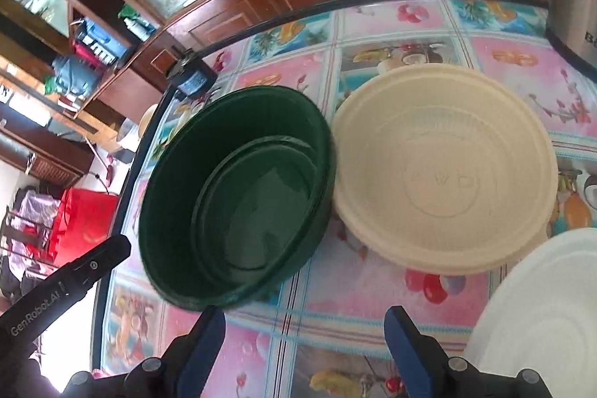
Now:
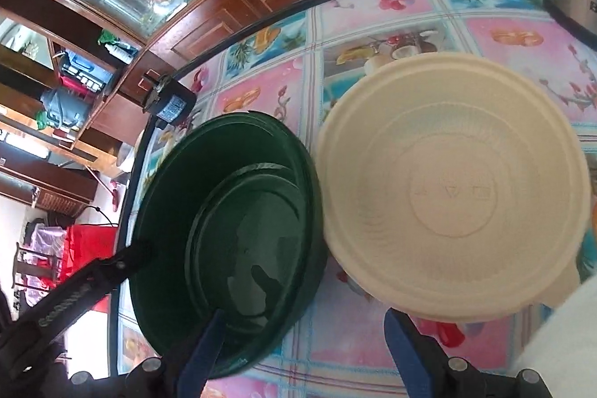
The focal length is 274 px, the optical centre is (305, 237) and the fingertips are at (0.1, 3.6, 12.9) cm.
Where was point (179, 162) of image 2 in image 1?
[197, 130]
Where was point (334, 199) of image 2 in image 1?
[342, 171]
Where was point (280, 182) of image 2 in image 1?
[293, 153]
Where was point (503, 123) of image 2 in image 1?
[491, 126]
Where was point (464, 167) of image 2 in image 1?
[455, 157]
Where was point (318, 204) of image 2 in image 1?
[332, 170]
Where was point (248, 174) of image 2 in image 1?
[262, 144]
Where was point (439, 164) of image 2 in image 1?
[434, 153]
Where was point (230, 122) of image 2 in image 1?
[256, 94]
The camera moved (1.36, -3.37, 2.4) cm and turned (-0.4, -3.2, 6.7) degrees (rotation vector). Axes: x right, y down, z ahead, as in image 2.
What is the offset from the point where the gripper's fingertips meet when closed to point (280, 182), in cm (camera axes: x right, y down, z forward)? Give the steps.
Match in image 1: (293, 153)
Lens distortion: too large to triangulate
Estimated depth ≈ 21.3 cm
Right of the camera = (x − centre x) × depth / focal length = (280 − 305) × 21.3 / 274 = -1.9 cm
Down from the camera = (y − centre y) × depth / focal length = (182 − 237) × 21.3 / 274 = -4.3 cm
From the fingertips = (right, down, depth) − fingertips = (-1.9, -4.3, 21.3) − (0.1, 3.6, 12.9) = (-2.0, -7.9, 8.4) cm
Would the fingertips close on that exact spot? no
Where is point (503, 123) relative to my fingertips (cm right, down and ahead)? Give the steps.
Match in image 1: (491, 126)
Lens distortion: too large to triangulate
Estimated depth ≈ 13.0 cm
Right of the camera ≈ 12.7 cm
Down from the camera ≈ -7.3 cm
From the fingertips = (right, down, depth) − fingertips = (12.7, -7.3, 13.0) − (0.1, 3.6, 12.9) = (12.6, -10.9, 0.1) cm
Would the fingertips close on that exact spot? no
